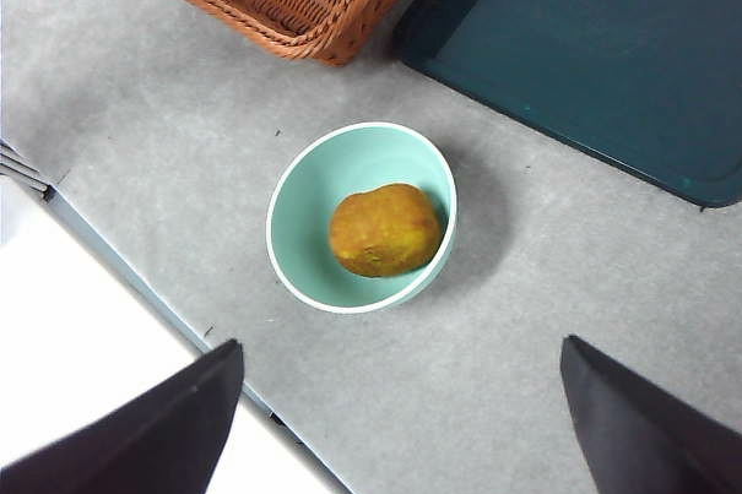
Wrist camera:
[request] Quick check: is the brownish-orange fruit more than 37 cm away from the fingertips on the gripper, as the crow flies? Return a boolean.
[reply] false
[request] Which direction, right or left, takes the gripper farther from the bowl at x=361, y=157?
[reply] right
